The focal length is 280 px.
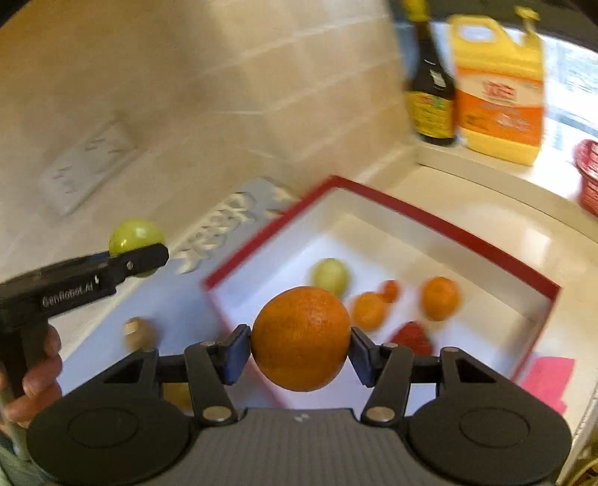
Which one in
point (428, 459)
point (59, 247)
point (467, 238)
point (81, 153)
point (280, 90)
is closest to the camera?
point (428, 459)

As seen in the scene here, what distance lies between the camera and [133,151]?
0.383 metres

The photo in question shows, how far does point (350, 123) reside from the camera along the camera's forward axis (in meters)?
0.356

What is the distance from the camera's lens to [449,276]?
270 millimetres

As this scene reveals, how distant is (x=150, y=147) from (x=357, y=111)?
334 mm

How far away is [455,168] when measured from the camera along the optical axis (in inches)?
15.58

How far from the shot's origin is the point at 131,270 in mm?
160

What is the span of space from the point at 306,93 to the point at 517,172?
323 mm

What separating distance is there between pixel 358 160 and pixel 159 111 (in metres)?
0.332

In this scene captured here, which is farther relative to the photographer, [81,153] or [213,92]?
[213,92]

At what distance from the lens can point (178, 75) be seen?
36.2cm

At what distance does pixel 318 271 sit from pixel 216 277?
0.121 metres

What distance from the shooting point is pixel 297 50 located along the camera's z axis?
0.878ft

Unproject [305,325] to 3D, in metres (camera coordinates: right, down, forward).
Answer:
(0.004, 0.025, 0.109)

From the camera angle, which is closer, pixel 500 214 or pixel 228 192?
pixel 500 214

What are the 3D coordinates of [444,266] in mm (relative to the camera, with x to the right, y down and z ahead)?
(163, 6, 280)

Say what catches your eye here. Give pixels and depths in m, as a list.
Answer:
- pale green fruit (330,276): 0.278 m
- red fruit (410,336): 0.211 m
- small brown fruit (138,332): 0.355 m

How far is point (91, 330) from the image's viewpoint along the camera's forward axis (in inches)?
17.65
